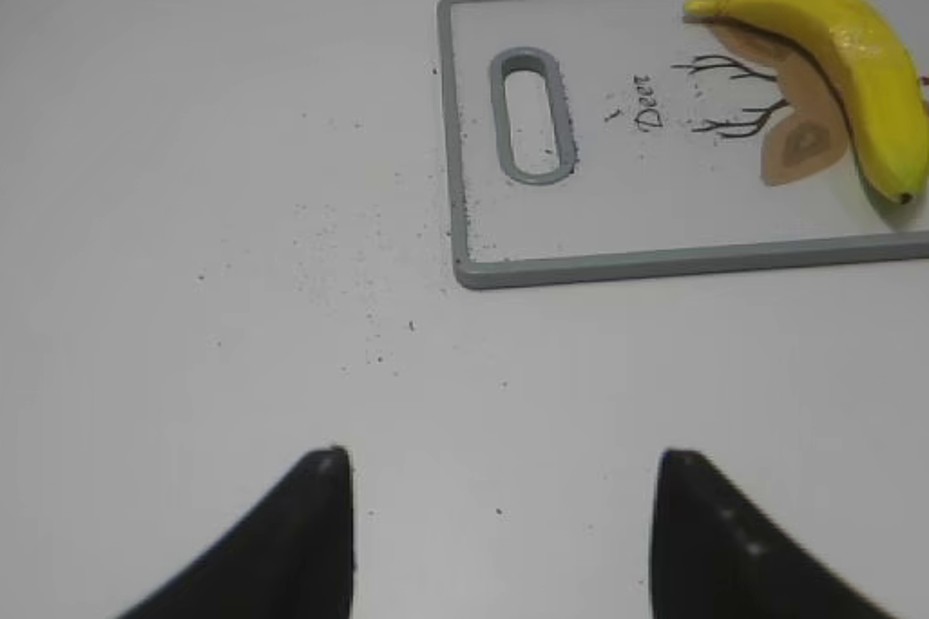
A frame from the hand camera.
### If the gripper were to line up with the banana located at 857,51, would it shift left or right?
Right.

### The banana located at 857,51: how far above or below the gripper axis, as the wrist camera sees it?
0.023 m up.

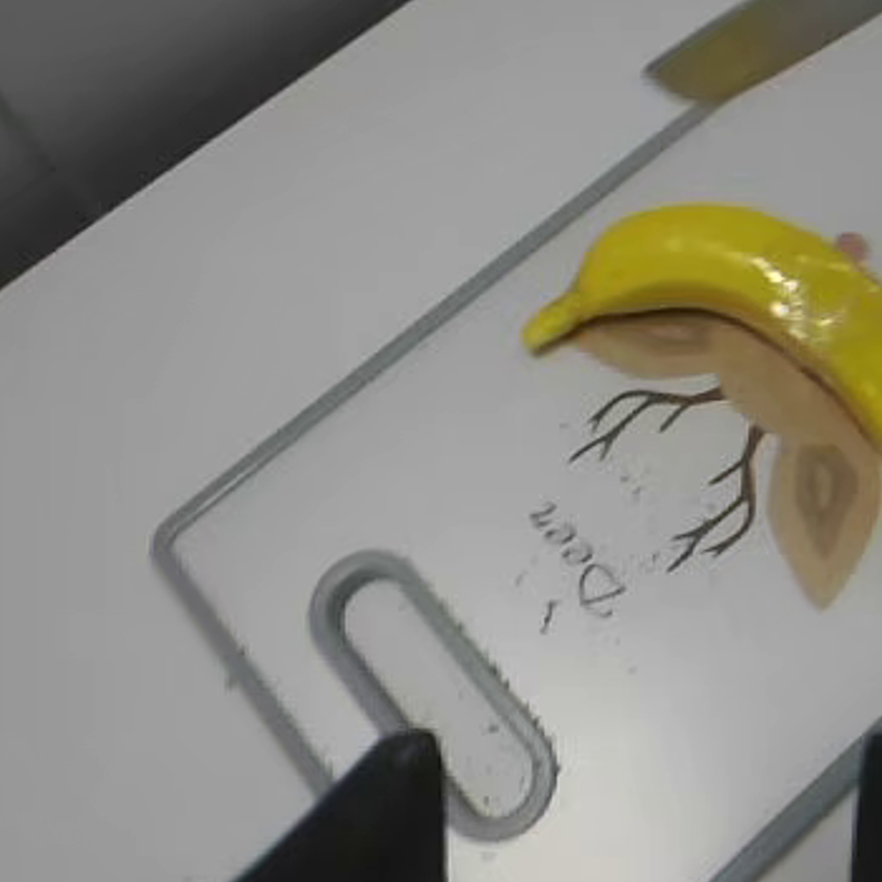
### If the gripper were to line up with the banana located at 739,263, would it shift left or right?
Right.

### The banana located at 739,263: how far above or below the gripper axis, as the wrist camera sees it?
0.004 m up.

